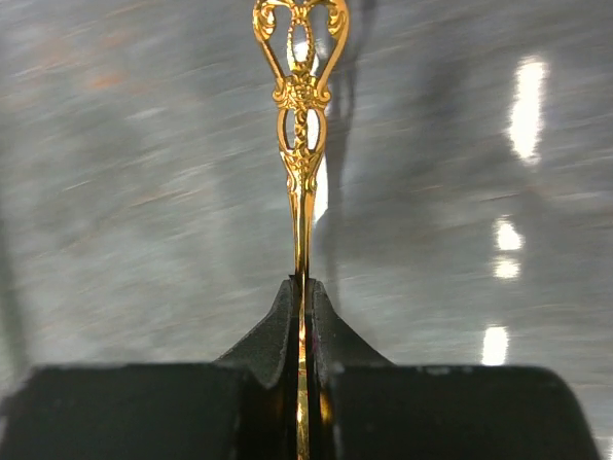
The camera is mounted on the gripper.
(1) Range to point (x=100, y=83) (centimeters)?
Solution: ~15.8 cm.
(2) Estimate how far from the lens point (x=360, y=52) is. (Unit: centimeters)
Solution: ~12.5 cm.
(3) Depth to point (x=117, y=262), please. (Unit: centimeters)
Solution: ~20.5 cm.
(4) From this vantage point, how far off is point (x=163, y=173) (centimeters)?
Solution: ~17.0 cm.
(5) When you look at this photo, can you tell me which of the two, point (x=113, y=8) or point (x=133, y=292), is positioned farther away from the camera that took it?
Solution: Point (x=133, y=292).
(6) Depth reading at point (x=62, y=70) (centimeters)?
Solution: ~16.0 cm.
(7) Based on this photo, what's the distance between point (x=163, y=173) and point (x=360, y=52) (centimeters)?
Solution: ~9.5 cm.
(8) I want to know how far point (x=117, y=262) is from point (x=62, y=70). (Unit: centimeters)
Solution: ~9.2 cm.
